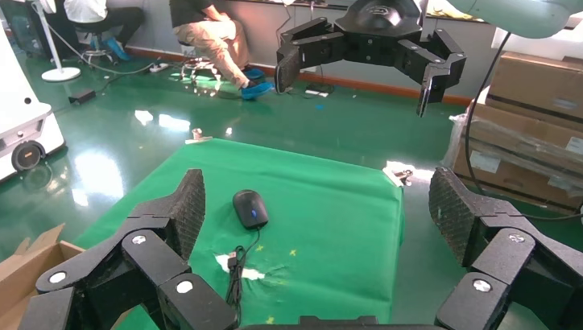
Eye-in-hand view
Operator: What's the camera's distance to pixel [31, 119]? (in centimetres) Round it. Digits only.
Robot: 204
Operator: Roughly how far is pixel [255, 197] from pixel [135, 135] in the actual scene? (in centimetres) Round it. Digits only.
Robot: 209
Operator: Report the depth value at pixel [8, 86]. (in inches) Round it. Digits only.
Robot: 76
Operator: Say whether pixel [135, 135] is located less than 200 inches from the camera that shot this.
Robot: yep
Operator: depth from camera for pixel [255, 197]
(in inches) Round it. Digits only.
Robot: 28
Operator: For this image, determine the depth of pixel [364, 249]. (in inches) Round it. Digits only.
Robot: 26
